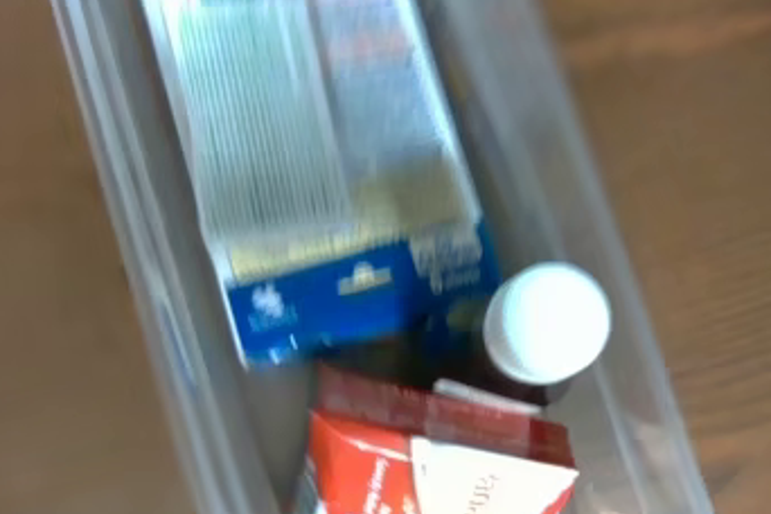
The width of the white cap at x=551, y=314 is 34 mm.
